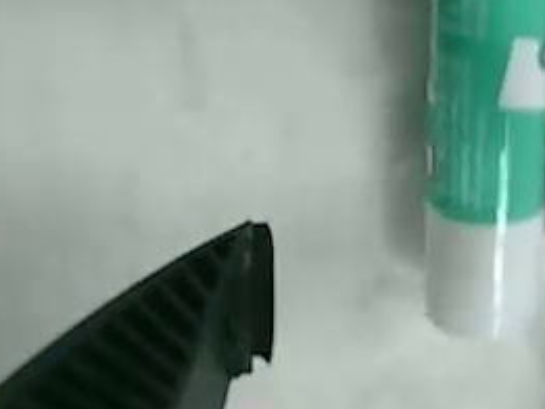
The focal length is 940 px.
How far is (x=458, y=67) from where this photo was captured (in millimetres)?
149

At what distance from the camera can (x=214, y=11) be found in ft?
0.524

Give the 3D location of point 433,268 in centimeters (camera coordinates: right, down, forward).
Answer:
(3.0, 1.2, 17.3)

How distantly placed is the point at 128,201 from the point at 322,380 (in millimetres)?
53

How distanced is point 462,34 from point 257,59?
0.037 m

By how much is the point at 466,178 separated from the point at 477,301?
2.5cm

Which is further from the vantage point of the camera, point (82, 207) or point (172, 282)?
point (82, 207)

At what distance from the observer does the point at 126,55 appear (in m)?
0.165

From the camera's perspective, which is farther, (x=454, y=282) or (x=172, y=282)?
(x=454, y=282)

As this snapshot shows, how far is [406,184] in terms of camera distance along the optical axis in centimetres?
17.1

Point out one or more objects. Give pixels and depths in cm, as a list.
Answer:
- green-and-white glue stick (485, 103): 14.9 cm

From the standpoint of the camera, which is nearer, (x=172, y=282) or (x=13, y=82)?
(x=172, y=282)

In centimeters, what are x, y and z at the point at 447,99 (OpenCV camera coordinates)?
(2.9, -1.7, 15.3)

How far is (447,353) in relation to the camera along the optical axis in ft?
0.612

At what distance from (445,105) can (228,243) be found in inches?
1.87

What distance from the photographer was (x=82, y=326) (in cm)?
11.2

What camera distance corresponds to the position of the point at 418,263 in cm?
17.8

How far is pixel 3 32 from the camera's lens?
16.4 cm
